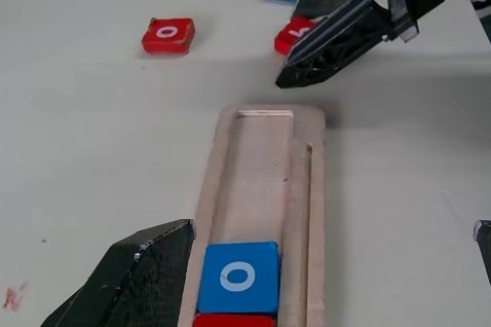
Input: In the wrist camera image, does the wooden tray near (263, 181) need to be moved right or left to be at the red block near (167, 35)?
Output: left
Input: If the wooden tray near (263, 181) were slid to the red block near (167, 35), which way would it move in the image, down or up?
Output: up
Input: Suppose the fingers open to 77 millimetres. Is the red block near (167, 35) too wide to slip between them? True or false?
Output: false
